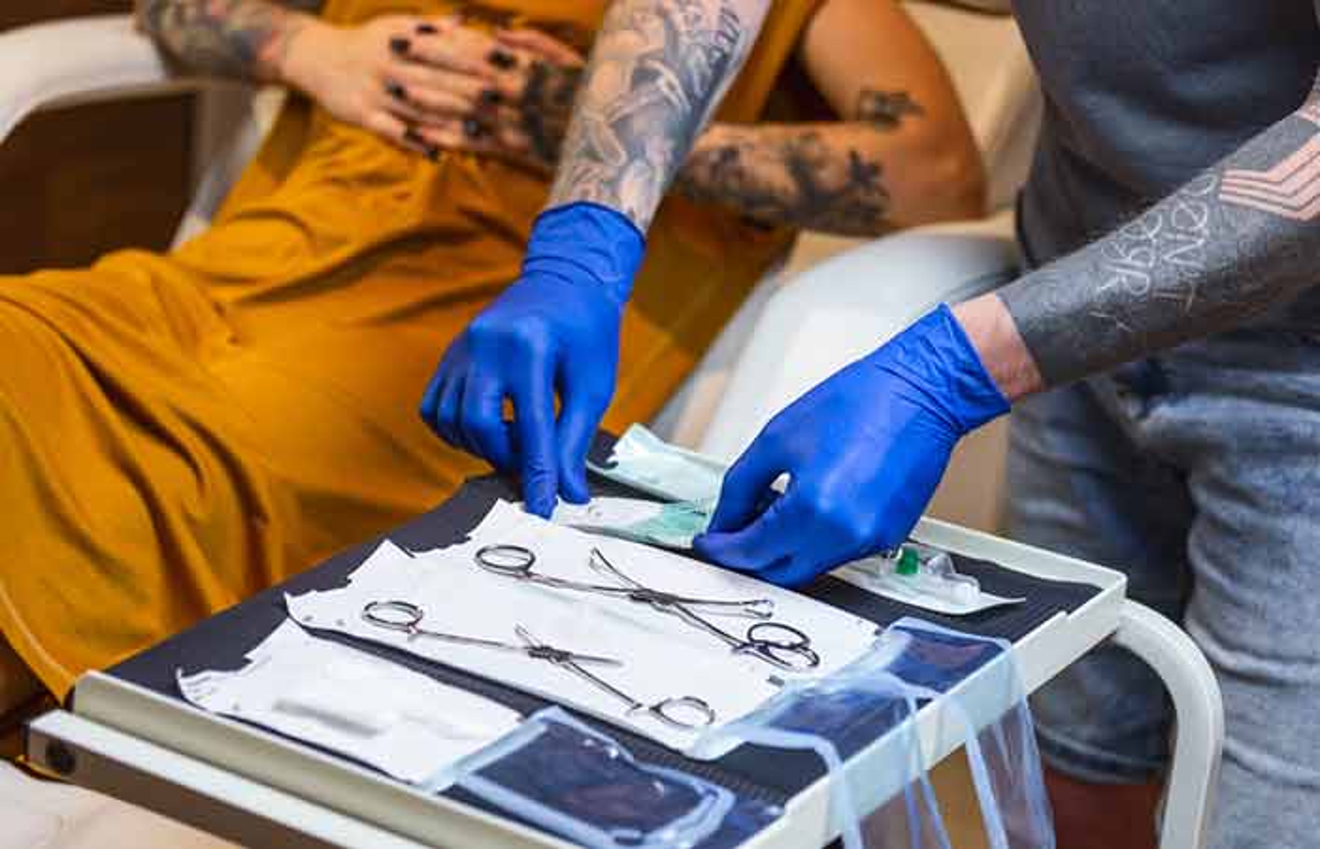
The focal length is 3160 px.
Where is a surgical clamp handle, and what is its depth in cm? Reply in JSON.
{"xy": [664, 604], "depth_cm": 148.9}
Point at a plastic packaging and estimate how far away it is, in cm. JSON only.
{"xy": [698, 504], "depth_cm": 162.8}
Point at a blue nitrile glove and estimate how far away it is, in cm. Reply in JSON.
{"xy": [853, 457], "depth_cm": 155.5}
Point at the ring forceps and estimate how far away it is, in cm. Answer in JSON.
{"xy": [551, 655], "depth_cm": 142.3}
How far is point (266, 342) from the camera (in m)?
2.075
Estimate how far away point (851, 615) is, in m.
1.497
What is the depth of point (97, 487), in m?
1.868
